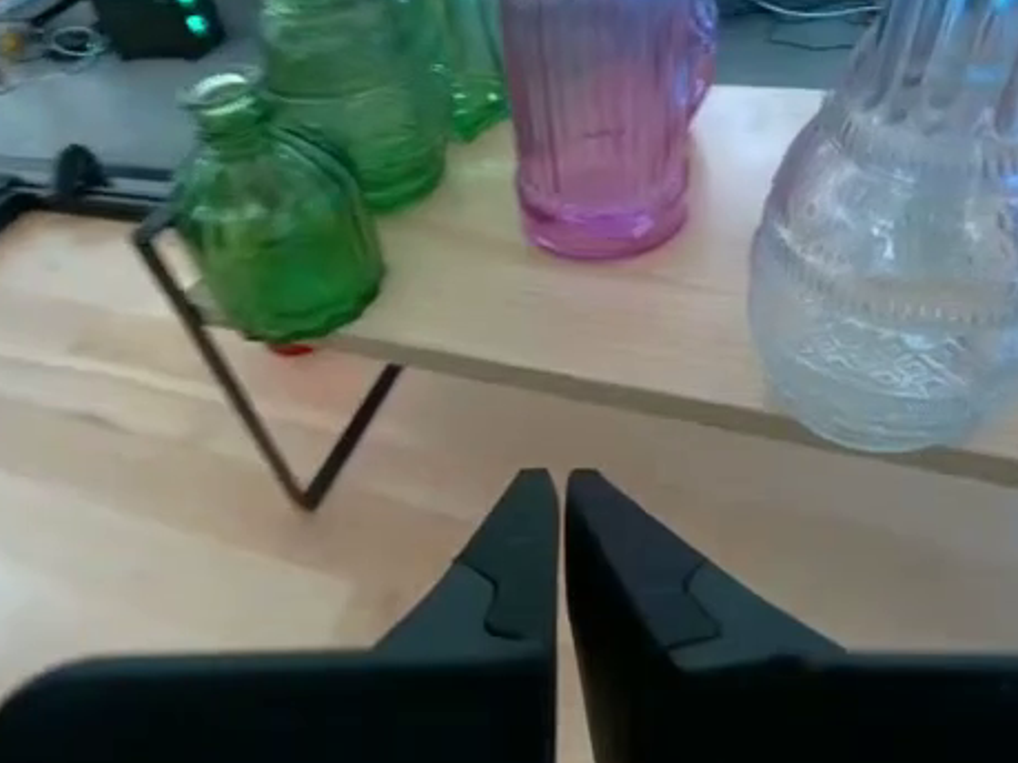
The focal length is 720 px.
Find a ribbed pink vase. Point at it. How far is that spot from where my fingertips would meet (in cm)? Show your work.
Where the fingertips would meet: at (571, 498), depth ≈ 10.9 cm
Ribbed pink vase: at (599, 34), depth ≈ 21.1 cm
Forward = object depth − fingertip depth = 21.1 − 10.9 = 10.2 cm
Right of the fingertips ≈ 1.9 cm
Down from the fingertips ≈ -11.9 cm
Distance = √(forward² + right² + down²) = √(10.2² + 1.9² + (-11.9)²) = 15.8 cm
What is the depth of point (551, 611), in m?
0.064
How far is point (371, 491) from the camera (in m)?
0.390
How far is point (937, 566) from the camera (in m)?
0.318
